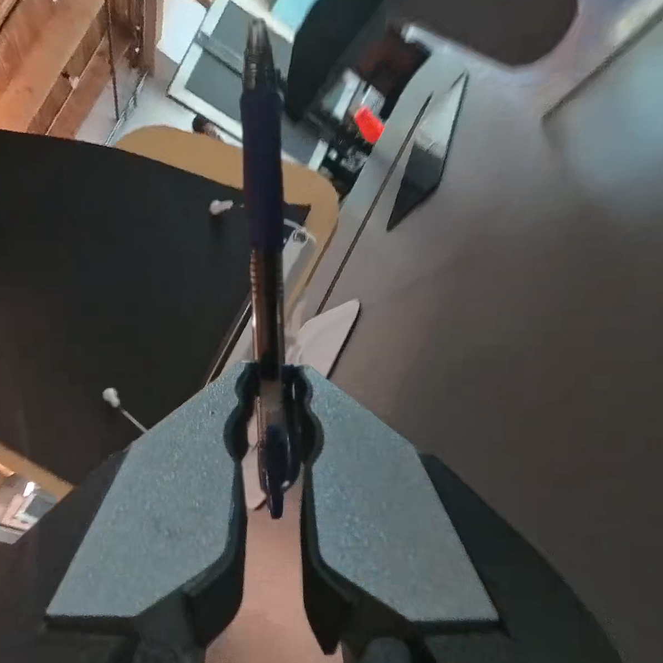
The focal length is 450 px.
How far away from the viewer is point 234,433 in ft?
0.326

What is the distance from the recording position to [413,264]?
1.278 feet

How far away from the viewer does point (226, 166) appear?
422 millimetres

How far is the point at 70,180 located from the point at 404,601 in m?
0.497

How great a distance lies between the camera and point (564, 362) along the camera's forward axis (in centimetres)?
19.5

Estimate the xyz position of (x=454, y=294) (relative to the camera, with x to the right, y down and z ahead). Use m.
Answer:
(0.075, -0.019, 0.304)

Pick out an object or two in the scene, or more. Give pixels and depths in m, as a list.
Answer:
- pen [263,200]: 0.129 m

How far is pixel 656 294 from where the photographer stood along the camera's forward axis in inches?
7.13

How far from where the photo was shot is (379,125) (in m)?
1.699

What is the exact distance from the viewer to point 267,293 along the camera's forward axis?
13.4cm

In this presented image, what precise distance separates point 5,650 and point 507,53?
17.7 cm

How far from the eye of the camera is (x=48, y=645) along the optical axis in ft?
0.163

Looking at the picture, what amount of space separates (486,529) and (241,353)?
10.49 inches

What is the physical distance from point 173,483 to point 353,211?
0.651m

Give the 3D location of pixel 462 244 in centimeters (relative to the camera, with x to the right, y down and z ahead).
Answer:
(8.6, -5.4, 33.5)
